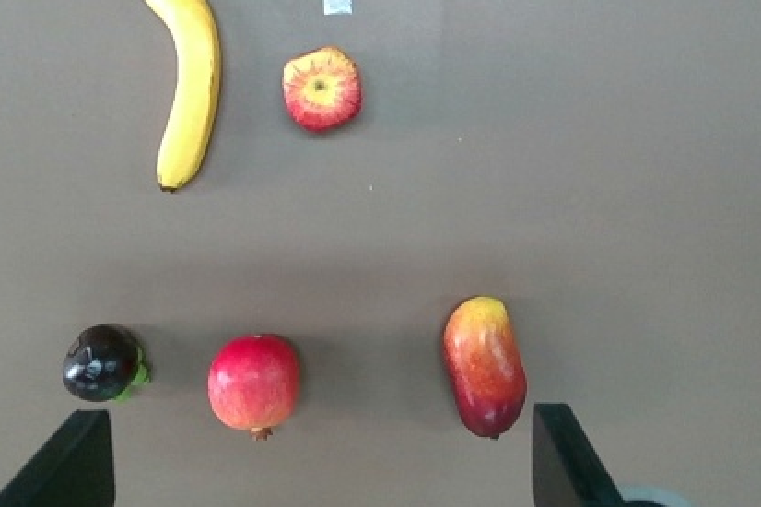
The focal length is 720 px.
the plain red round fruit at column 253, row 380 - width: 7.3 cm.
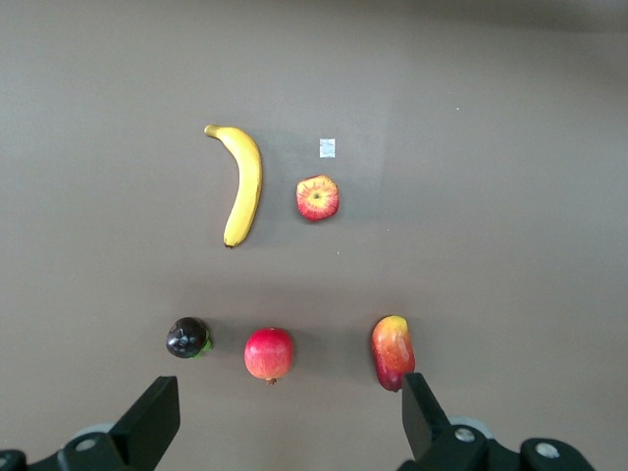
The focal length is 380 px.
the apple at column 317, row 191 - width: 6.3 cm.
